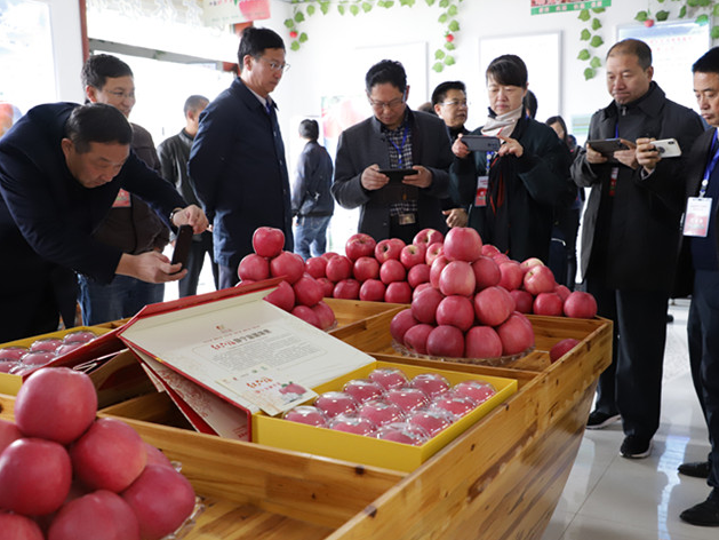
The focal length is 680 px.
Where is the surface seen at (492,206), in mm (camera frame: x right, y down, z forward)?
(651, -311, 3297)

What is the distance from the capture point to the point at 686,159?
2730 millimetres

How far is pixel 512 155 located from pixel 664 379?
1916mm

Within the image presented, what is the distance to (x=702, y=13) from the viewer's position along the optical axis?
6.68 m

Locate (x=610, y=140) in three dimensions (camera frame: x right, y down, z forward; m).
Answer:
(1.01, -0.52, 2.70)

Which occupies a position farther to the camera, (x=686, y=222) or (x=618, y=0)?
(x=618, y=0)

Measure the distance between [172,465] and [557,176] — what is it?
8.61 feet

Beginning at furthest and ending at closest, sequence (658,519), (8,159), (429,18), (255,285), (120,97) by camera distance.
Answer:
(429,18) → (120,97) → (658,519) → (8,159) → (255,285)

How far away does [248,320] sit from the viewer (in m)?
1.44

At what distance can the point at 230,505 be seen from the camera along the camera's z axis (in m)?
1.06

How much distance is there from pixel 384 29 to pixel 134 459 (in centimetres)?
818

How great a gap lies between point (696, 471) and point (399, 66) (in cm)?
223

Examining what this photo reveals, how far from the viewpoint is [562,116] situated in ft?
24.4

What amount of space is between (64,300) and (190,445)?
140 cm

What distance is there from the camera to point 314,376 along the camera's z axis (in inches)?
52.5

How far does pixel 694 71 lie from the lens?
96.9 inches

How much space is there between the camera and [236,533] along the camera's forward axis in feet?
3.18

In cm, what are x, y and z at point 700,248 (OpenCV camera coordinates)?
(126, -8, 247)

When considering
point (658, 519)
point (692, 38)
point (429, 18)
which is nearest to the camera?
point (658, 519)

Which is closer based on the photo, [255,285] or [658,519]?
[255,285]

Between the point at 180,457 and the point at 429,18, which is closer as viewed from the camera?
the point at 180,457

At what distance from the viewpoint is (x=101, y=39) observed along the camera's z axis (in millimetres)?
6346

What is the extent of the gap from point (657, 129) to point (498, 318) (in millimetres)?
1572
